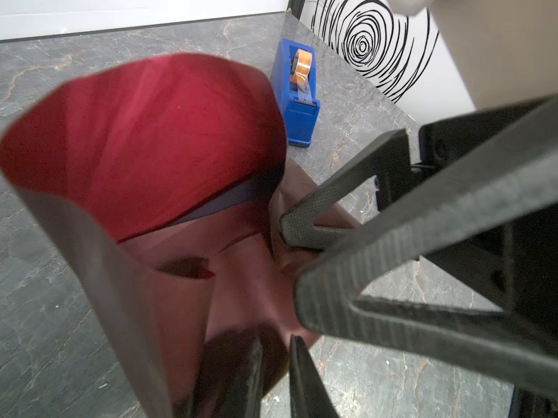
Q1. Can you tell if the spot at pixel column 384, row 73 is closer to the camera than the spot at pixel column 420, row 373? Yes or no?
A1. No

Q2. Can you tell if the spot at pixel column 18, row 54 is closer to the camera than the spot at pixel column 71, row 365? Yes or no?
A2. No

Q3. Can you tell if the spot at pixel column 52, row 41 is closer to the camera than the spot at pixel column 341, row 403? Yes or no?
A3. No

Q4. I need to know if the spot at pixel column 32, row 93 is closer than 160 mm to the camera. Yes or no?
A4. No

